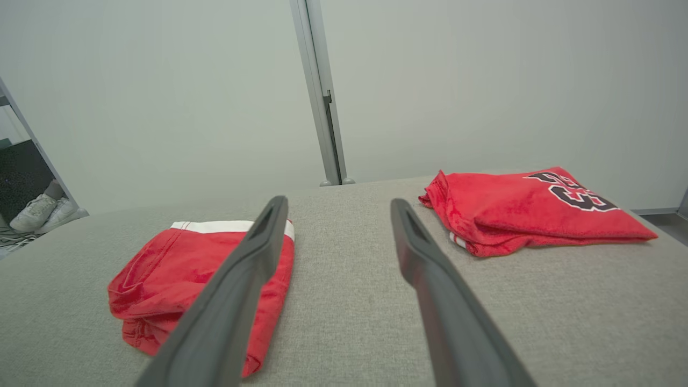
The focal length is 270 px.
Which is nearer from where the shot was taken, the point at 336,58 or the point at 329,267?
the point at 329,267

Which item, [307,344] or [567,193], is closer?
[307,344]

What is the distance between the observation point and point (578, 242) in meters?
0.264

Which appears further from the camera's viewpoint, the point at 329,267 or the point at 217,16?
the point at 217,16

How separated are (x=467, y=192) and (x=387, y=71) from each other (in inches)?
17.00

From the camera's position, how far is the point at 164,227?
0.441 m

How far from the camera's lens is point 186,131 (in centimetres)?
78.4

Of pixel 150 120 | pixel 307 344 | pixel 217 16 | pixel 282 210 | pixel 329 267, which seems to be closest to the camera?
pixel 282 210

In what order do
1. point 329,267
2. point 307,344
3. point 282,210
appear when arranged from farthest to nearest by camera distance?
1. point 329,267
2. point 307,344
3. point 282,210

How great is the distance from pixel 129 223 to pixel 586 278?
2.215ft

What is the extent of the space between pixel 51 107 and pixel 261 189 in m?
0.713

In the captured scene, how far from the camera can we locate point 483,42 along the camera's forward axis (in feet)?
1.948

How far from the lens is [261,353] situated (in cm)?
19.7

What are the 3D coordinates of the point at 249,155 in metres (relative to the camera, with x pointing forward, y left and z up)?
(0.796, 0.277, 0.103)

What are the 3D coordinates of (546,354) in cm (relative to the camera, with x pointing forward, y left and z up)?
(18.2, -15.0, -12.0)

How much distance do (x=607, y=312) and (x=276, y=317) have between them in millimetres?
272

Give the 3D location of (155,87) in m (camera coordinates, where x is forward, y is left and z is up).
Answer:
(0.731, 0.523, 0.288)

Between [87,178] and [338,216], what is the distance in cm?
104.6

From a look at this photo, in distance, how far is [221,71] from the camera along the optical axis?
0.693 meters

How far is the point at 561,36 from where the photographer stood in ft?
1.856

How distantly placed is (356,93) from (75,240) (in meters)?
0.663

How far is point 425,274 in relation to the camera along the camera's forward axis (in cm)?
7.4

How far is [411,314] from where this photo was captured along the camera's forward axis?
0.225 meters
